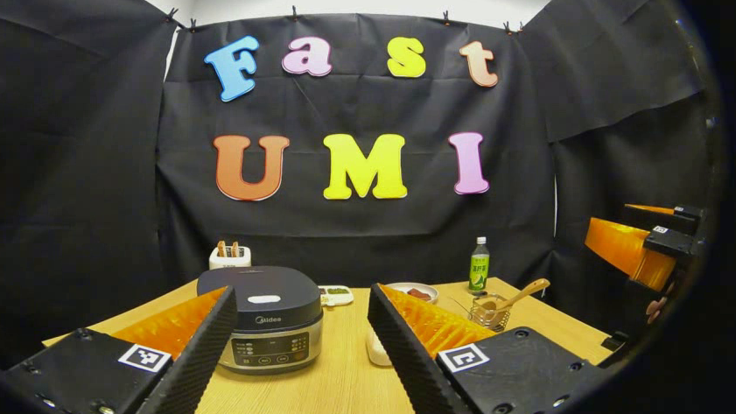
Using depth, how far is pixel (308, 76) from pixel (339, 14)? [centimetres] Roughly is fine. Say it as you would aloud.
Answer: forty-three centimetres
Using depth, how far is pixel (474, 88) from pixel (485, 136)? [centimetres] Roughly is fine. Say it as you would aloud.
Answer: twenty-five centimetres
Using depth, how far is pixel (209, 40) from pixel (485, 192)? [centimetres] Roughly is fine. Say it as you would aloud.
Answer: one hundred forty-five centimetres
Looking at this photo, is pixel (293, 346) farther from the camera than pixel (308, 76)? (Y/N)
Answer: N
From this vantage point, how far off is pixel (485, 136)? [centimetres] Roughly is fine. Say it as you would aloud.
Answer: one hundred seven centimetres
